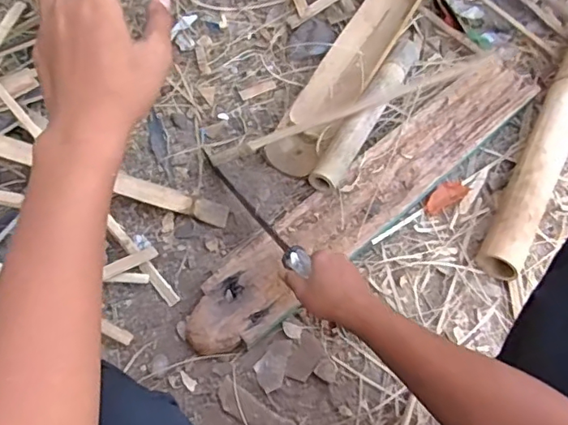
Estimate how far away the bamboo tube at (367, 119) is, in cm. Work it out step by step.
Endpoints: (415, 37), (320, 190)
Physical size ≈ 29.8 cm
Size in pixels = √((415 - 320)² + (190 - 37)²) = 180 px
Focal length ≈ 530 px
Distance = focal length × physical size / size in pixels = 530 × 29.8 / 180 = 87.7 cm
